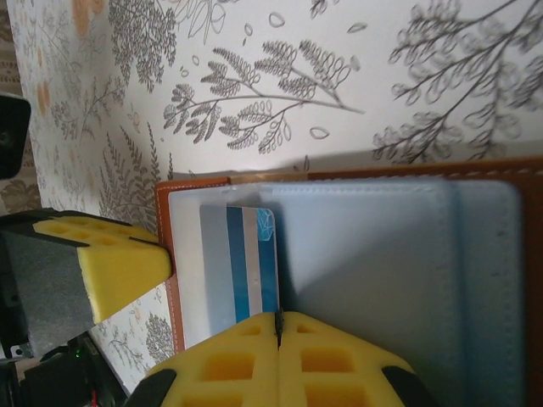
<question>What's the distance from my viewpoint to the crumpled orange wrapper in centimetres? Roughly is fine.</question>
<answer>Not in view</answer>
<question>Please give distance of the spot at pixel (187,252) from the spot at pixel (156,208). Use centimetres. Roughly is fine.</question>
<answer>Approximately 3 centimetres</answer>
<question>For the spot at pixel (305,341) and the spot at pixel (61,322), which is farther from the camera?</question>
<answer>The spot at pixel (61,322)</answer>
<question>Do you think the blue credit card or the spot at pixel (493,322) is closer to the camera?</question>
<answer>The spot at pixel (493,322)</answer>
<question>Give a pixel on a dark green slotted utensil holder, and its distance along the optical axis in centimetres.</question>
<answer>No dark green slotted utensil holder in view</answer>
